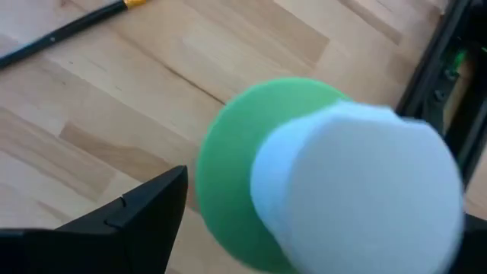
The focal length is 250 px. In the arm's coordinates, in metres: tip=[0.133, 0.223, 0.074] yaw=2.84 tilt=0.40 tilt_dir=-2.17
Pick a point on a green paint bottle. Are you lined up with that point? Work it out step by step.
Green paint bottle: pixel (237, 144)
Where the gripper would land: (242, 160)
Offset right in the image ≈ -0.018 m
Offset up in the image ≈ 0.014 m
Image right, in the arm's axes = (cos(yaw), sin(yaw)) = (cos(2.84), sin(2.84)) = (-0.955, 0.297)
Image up, in the arm's axes = (-sin(yaw), cos(yaw)) = (-0.297, -0.955)
Move = offset right × image right + offset up × image up = -0.018 × (-0.955, 0.297) + 0.014 × (-0.297, -0.955) = (0.013, -0.019) m
Goal = tip + move = (0.133, 0.223) + (0.013, -0.019) = (0.146, 0.204) m
Length of the move = √(0.013² + (-0.019)²) = 0.023 m
Lined up (within 0.02 m)? 0.023 ≥ 0.02, so no
